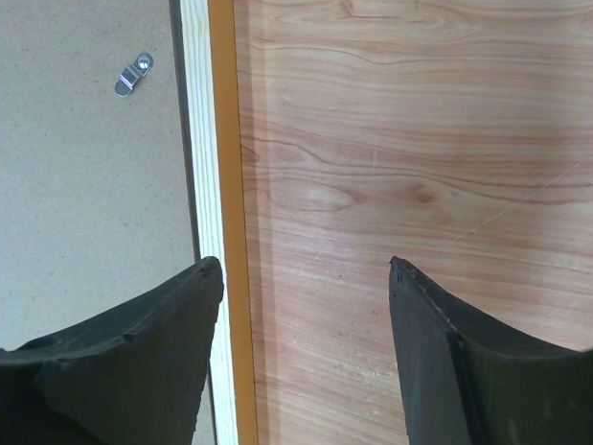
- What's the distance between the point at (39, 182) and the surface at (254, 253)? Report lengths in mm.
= 159
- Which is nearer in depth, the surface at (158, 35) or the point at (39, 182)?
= surface at (158, 35)
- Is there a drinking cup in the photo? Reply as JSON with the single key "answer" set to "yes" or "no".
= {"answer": "no"}
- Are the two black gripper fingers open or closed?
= Open, with a gap between them.
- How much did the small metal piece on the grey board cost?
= I can't tell its cost from the photo.
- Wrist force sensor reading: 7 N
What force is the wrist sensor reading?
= The wrist force sensor is reading 7 N.
